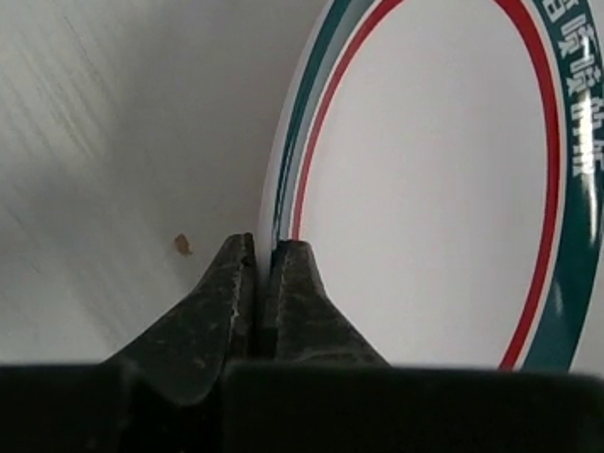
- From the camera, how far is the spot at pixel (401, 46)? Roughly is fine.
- 20 cm.
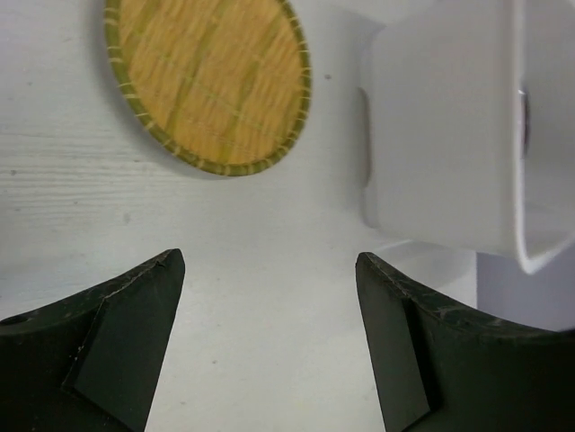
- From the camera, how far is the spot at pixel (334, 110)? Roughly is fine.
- 38 cm.
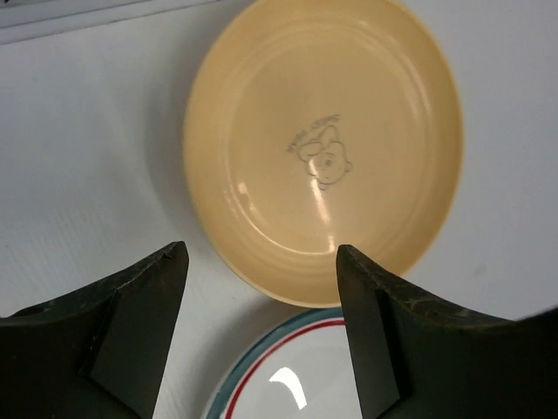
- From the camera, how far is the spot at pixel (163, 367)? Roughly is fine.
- 12 cm.
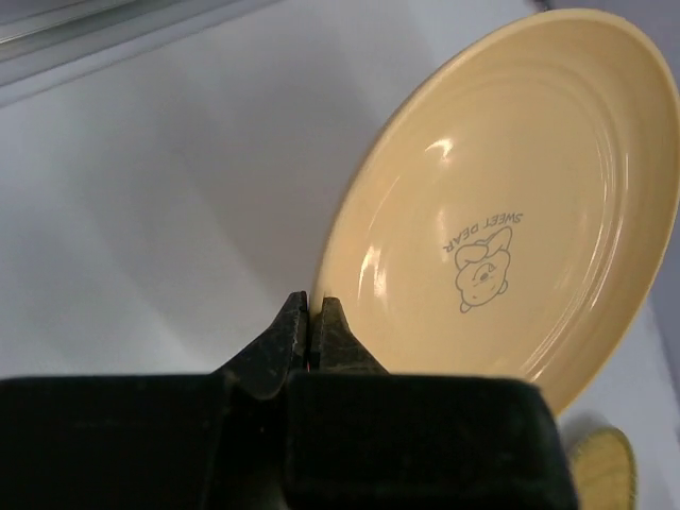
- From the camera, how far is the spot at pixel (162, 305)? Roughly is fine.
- 24 cm.
